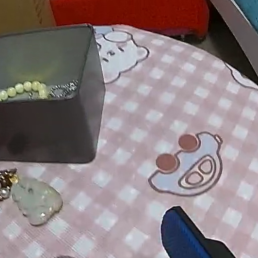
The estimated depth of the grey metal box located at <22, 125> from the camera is 19.8 cm.
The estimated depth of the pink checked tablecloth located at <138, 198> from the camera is 20.6 cm.
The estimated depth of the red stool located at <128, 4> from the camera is 133.4 cm.
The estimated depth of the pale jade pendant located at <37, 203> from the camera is 20.3 cm.
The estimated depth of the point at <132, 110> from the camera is 26.2 cm.
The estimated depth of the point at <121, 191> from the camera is 21.0 cm.
